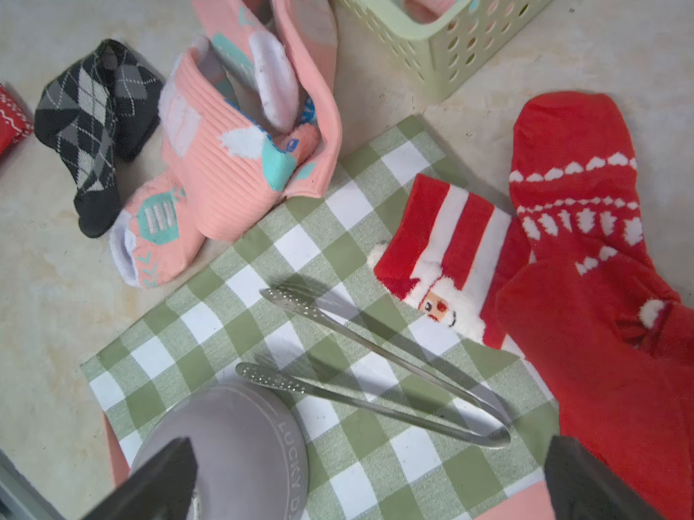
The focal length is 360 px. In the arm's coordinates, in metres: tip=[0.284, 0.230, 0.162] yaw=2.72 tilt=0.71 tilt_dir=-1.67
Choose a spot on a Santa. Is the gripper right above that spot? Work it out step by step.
Santa: at (450, 242)
Where the gripper would land: (431, 376)
Offset right in the picture ≈ 0.014 m
Offset up in the picture ≈ 0.074 m
Picture right, in the arm's axes = (cos(yaw), sin(yaw)) = (cos(2.72), sin(2.72)) = (-0.912, 0.409)
Picture up, in the arm's axes = (-sin(yaw), cos(yaw)) = (-0.409, -0.912)
Move = offset right × picture right + offset up × picture up = 0.014 × (-0.912, 0.409) + 0.074 × (-0.409, -0.912) = (-0.043, -0.062) m
Goal = tip + move = (0.284, 0.230) + (-0.043, -0.062) = (0.241, 0.168) m
Distance to move = √((-0.043)² + (-0.062)²) = 0.075 m
Lined up (within 0.02 m)? 0.075 ≥ 0.02, so no
